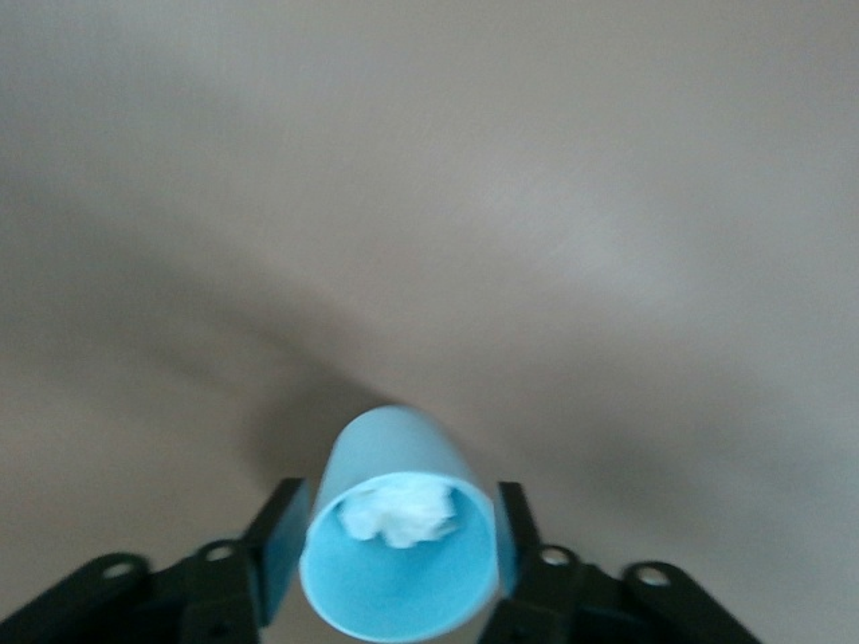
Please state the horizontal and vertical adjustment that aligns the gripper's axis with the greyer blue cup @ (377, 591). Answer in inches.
Left: 0.4 inches; down: 1.5 inches
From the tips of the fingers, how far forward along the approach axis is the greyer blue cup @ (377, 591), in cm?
2.7 centimeters
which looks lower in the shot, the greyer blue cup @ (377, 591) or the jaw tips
The greyer blue cup @ (377, 591)
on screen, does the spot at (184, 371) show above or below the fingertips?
Above
